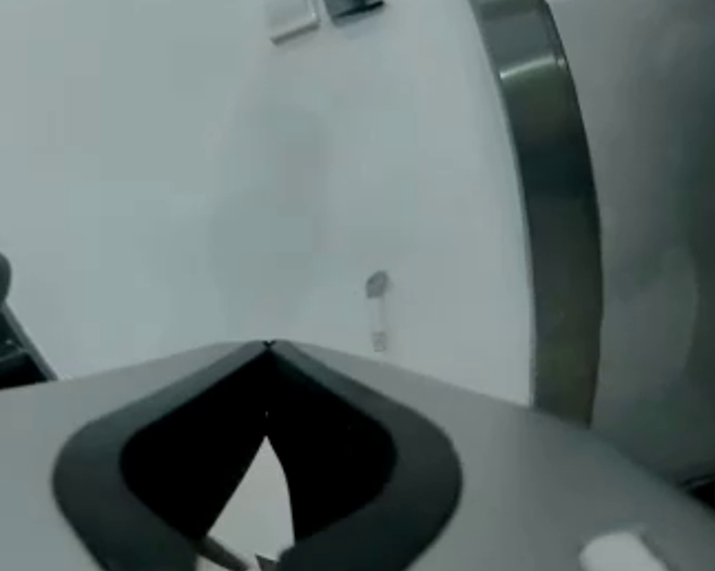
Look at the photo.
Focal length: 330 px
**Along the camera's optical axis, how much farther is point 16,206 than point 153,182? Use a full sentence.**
In this image, point 16,206 is behind point 153,182 by roughly 16.1 centimetres.

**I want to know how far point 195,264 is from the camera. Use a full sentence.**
Relative to the camera, point 195,264 sits at a depth of 60.6 centimetres.

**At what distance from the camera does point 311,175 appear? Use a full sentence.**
Along the camera's viewing axis, point 311,175 is 49.8 centimetres out.

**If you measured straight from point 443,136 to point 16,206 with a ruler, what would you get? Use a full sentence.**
From point 443,136 to point 16,206 it is 125.8 centimetres.

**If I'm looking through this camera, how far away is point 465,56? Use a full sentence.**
The distance between the lens and point 465,56 is 38.8 centimetres.

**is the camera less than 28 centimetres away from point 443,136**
no

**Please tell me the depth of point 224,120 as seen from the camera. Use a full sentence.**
The distance from the camera to point 224,120 is 49.2 centimetres.

